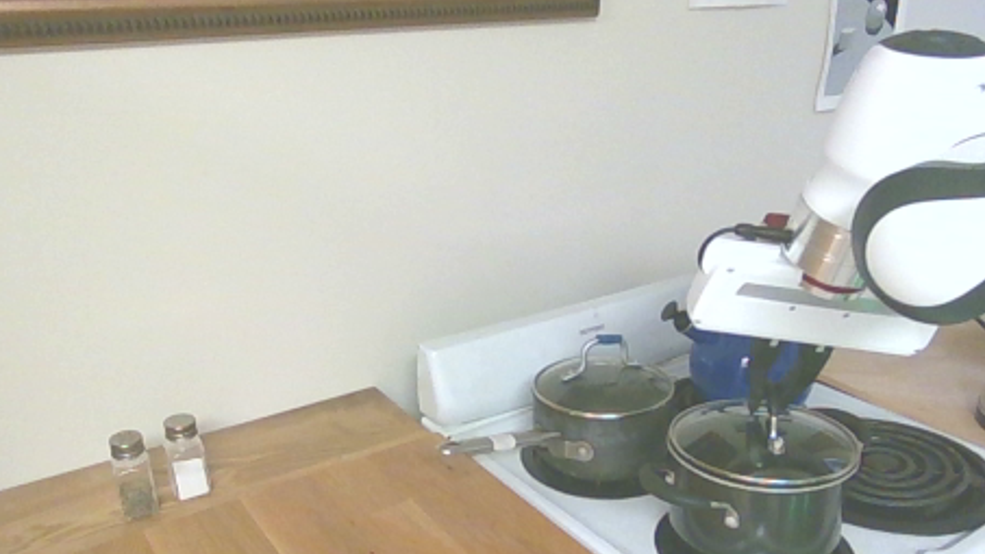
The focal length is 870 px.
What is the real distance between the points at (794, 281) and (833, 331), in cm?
6.4
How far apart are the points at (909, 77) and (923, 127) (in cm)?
3.4
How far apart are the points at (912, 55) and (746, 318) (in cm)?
22.9
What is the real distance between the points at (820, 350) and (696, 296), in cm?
12.5
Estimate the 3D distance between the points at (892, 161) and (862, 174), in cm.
2.1
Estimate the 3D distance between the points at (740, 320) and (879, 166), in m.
0.17
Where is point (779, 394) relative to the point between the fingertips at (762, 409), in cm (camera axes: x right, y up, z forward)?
0.5, 1.5, -2.9
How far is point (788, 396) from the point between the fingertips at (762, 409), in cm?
3.4
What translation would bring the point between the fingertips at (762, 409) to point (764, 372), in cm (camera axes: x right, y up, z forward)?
-1.4, 3.4, -4.3
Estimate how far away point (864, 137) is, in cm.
58.9
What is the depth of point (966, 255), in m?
0.49
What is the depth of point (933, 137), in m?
0.57
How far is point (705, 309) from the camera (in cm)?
71.3
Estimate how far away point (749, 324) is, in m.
0.72
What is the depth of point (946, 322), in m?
0.53
